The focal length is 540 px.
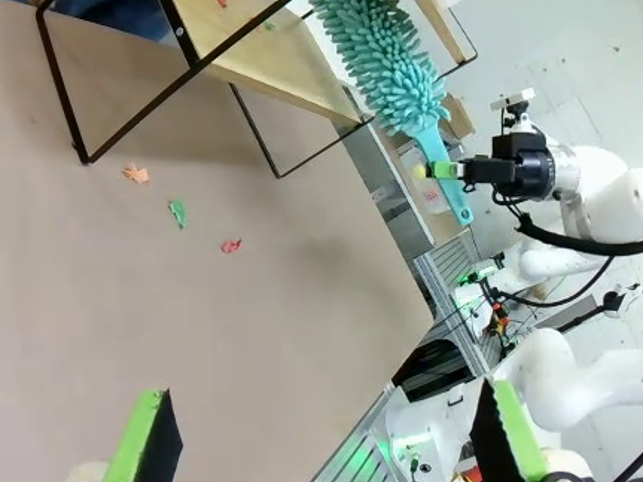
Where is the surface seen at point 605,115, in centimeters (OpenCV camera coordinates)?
(193.7, -87.9, 327.0)

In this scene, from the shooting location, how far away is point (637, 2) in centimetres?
306.3

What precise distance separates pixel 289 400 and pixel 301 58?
0.425 meters

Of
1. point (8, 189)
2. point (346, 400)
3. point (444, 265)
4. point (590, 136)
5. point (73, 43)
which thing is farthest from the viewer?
point (590, 136)

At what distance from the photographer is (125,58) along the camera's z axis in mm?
638

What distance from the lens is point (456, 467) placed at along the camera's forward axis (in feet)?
3.437

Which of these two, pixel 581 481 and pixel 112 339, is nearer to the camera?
pixel 581 481

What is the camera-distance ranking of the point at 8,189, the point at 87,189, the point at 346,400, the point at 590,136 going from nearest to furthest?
the point at 8,189, the point at 87,189, the point at 346,400, the point at 590,136

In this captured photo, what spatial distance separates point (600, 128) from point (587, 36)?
666 mm

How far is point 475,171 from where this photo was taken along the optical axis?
0.671 metres

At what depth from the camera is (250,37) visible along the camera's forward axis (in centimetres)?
53.8

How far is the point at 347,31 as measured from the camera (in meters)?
0.629

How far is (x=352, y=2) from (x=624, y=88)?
3360mm

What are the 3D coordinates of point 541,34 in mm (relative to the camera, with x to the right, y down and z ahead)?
(1555, -1477, 3420)

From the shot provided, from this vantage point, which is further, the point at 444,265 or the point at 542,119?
the point at 542,119

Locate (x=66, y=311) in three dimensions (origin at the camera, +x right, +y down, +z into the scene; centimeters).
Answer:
(-19.4, 5.2, 37.4)

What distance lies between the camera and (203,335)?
501mm

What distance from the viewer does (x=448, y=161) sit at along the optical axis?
2.209 ft

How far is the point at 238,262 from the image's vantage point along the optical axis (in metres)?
0.628

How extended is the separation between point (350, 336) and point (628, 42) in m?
3.490

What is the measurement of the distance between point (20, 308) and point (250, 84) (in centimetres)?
29.1

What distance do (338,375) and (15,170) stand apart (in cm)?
47.1

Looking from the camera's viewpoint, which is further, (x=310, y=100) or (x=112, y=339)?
(x=310, y=100)
